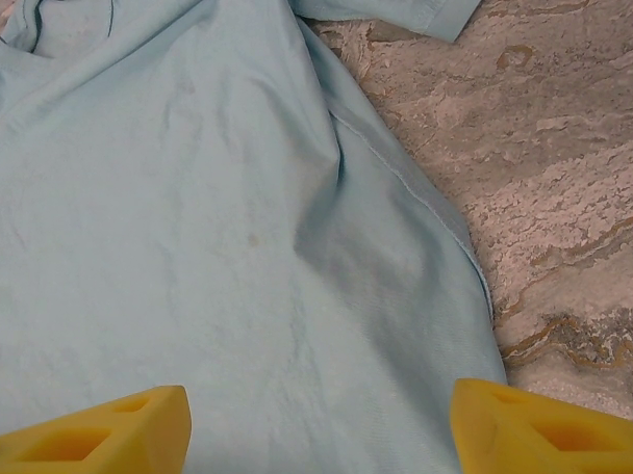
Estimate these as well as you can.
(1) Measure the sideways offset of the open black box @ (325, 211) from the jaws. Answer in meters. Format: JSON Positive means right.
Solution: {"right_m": null}
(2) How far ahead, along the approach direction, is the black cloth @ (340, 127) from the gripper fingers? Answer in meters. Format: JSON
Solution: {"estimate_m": null}
